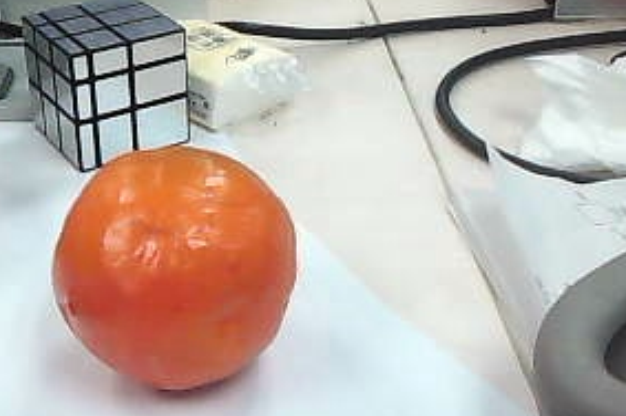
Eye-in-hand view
Prompt: is the orange-red round fruit at pixel 175,251 thinner than 3.7 cm across
Options: No | Yes
Response: No

Prompt: The orange-red round fruit at pixel 175,251 is how far from the camera?
Options: 29 cm | 13 cm
Response: 29 cm

